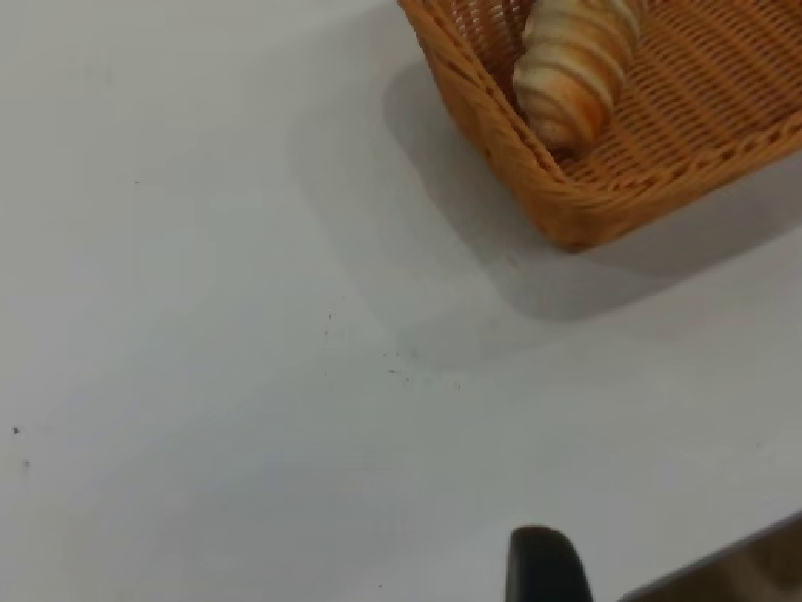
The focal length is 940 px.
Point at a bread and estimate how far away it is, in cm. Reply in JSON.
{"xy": [571, 70], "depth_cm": 48.1}
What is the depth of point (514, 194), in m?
0.500
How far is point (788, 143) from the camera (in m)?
0.420
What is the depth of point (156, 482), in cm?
46.5
